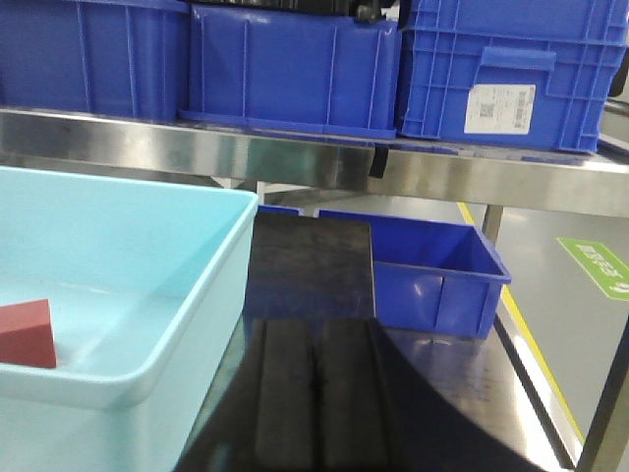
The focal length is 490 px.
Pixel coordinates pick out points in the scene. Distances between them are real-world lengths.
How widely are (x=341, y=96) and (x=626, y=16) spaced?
430mm

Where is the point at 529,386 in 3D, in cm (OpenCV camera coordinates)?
(43.7, 34.2, 99.6)

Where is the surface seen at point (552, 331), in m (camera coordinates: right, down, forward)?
(0.922, 0.437, 1.895)

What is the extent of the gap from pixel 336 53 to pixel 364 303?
17.52 inches

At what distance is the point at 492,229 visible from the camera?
1533mm

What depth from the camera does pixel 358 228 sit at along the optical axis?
627 mm

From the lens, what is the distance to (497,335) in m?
1.197

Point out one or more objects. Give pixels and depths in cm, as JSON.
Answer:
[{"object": "cube", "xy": [25, 333], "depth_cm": 30.6}]

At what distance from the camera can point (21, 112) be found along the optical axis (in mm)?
634

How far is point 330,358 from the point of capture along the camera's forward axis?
96mm

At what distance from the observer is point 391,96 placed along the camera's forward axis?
30.47 inches

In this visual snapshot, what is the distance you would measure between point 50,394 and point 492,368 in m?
1.052

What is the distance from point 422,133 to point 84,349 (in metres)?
0.595

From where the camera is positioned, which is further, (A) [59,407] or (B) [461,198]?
(B) [461,198]

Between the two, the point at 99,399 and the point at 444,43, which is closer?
the point at 99,399

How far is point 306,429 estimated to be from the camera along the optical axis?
7.7cm

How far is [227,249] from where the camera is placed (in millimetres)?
306

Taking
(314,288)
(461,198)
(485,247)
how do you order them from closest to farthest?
(314,288)
(461,198)
(485,247)
